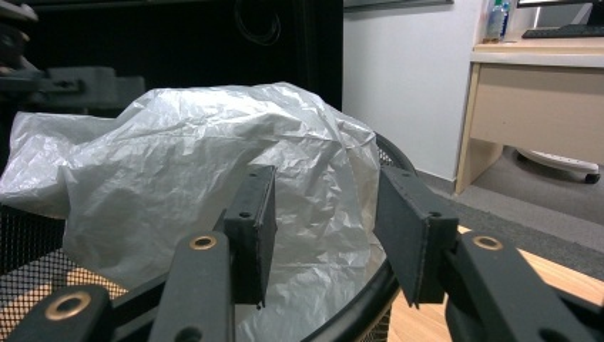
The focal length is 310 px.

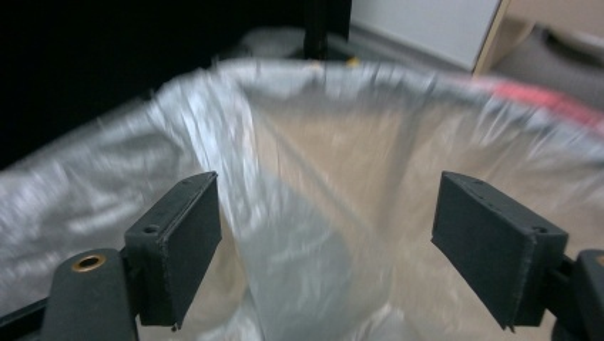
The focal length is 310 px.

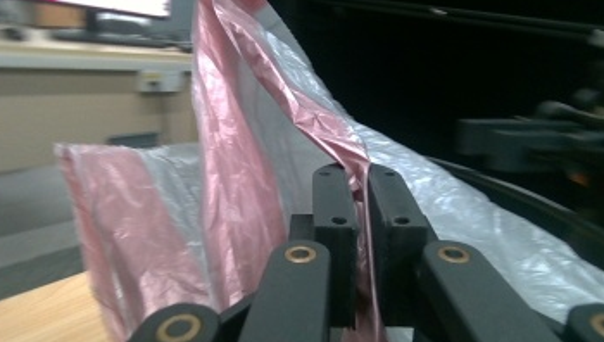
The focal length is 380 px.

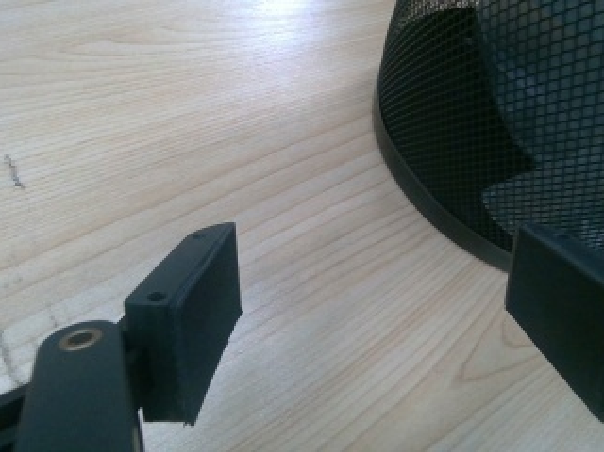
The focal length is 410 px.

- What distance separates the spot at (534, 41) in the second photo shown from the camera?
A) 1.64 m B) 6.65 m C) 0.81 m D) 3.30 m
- A) 1.64 m
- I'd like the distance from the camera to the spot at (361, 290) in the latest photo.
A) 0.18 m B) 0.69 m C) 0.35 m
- A) 0.18 m
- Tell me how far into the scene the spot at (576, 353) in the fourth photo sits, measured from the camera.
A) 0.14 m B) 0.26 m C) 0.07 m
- C) 0.07 m
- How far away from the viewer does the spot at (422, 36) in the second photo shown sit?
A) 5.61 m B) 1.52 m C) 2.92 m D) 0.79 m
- B) 1.52 m
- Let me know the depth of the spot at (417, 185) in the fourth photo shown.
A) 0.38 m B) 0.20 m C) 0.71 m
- B) 0.20 m
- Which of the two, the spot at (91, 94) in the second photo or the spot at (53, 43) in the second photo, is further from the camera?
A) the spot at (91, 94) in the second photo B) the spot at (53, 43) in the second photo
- A) the spot at (91, 94) in the second photo
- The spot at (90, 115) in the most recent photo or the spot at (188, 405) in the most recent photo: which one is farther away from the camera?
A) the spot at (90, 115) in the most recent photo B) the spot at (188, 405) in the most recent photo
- A) the spot at (90, 115) in the most recent photo
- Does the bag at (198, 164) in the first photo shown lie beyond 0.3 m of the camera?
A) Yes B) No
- B) No
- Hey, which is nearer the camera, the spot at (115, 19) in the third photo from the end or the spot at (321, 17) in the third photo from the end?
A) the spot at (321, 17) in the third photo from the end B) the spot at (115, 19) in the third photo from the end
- B) the spot at (115, 19) in the third photo from the end
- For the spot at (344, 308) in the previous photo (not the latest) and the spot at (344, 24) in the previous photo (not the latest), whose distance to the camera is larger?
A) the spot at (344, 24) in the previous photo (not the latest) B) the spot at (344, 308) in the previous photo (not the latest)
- A) the spot at (344, 24) in the previous photo (not the latest)
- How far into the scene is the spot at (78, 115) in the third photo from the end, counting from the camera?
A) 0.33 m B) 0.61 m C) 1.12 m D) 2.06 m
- C) 1.12 m
